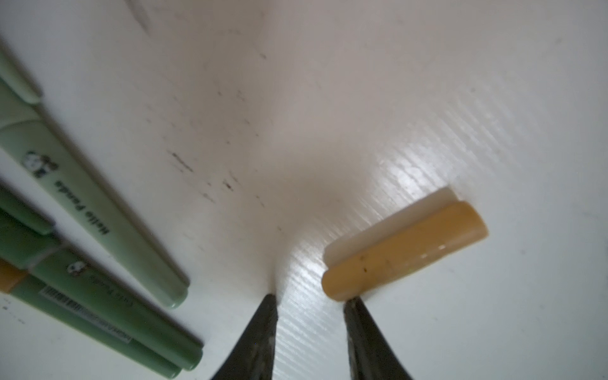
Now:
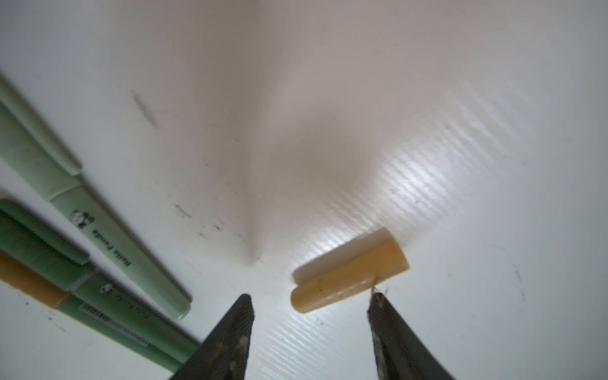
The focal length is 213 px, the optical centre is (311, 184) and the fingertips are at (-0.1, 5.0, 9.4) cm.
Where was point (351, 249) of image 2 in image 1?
[403, 218]
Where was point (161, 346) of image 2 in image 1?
[147, 343]
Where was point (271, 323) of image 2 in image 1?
[290, 315]
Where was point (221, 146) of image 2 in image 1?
[240, 64]
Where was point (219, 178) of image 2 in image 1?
[234, 114]
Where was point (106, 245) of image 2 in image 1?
[75, 204]
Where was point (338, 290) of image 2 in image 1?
[389, 269]
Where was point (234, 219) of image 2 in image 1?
[250, 174]
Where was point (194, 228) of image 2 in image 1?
[197, 187]
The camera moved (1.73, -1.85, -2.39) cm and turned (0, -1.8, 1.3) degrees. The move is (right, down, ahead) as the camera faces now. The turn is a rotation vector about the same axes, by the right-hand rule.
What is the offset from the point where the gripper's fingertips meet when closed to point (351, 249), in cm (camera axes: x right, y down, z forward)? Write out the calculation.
Match in image 1: (403, 218)
Lens distortion: small
Corrected for the turn = (403, 218) rotated by (0, 1.8, -1.3) degrees = (412, 216)
Disparity in x = 412 − 351 = 61 px
Pixels from centre = 412 − 311 = 101 px
Depth = (focal length × move right − pixels from centre × move ahead) ÷ disparity = (213 × 1.73 − 101 × (-2.39)) ÷ 61 = (368.49 − (-241.39)) ÷ 61 = 609.88 ÷ 61 = 10.0 cm
Right of the camera = (x − centre x) × depth ÷ focal length = (351 − 311) × 10.0 ÷ 213 = 1.9 cm
Down from the camera = (y − centre y) × depth ÷ focal length = (249 − 184) × 10.0 ÷ 213 = 3.1 cm
From the fingertips = (right, down, depth) − fingertips = (1.9, 3.1, 10.0) − (-0.1, 5.0, 9.4) = (2.0, -1.9, 0.6) cm
Would closing now pinch that exact spot? maybe
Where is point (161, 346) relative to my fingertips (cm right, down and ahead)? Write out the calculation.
Match in image 1: (147, 343)
Lens distortion: small
Corrected for the turn = (147, 343) rotated by (0, 1.8, -1.3) degrees = (161, 343)
Disparity in y = 343 − 346 = -3 px, too small to triangulate
Depth ≈ 12.5 cm
Right of the camera ≈ -8.9 cm
Down from the camera ≈ 9.0 cm
From the fingertips = (right, down, depth) − fingertips = (-8.9, 9.0, 12.5) − (-0.1, 5.0, 9.4) = (-8.8, 4.0, 3.1) cm
Would closing now pinch that exact spot? no
